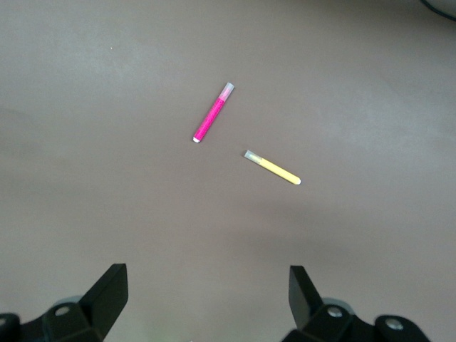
Do you agree or disagree: the gripper isn't to the right of the yellow pen @ (255, 158) in the wrist camera image.
agree
Seen from the wrist camera, should the robot steer its gripper right or left to approach the yellow pen @ (255, 158)?
right
